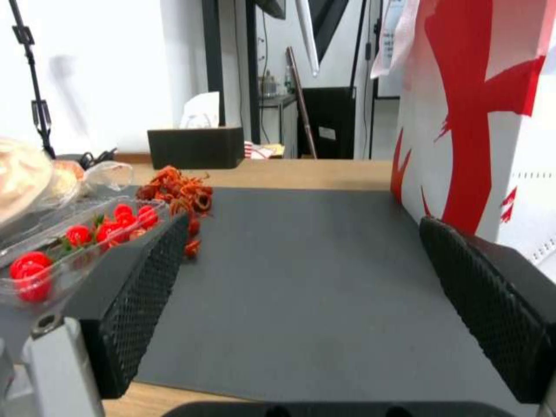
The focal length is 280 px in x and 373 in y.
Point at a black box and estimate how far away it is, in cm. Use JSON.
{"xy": [182, 148], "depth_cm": 73.4}
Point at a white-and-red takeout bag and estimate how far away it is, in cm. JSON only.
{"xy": [474, 167], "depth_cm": 26.1}
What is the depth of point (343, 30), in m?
2.519
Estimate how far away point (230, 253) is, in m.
0.372
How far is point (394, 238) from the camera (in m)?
0.384
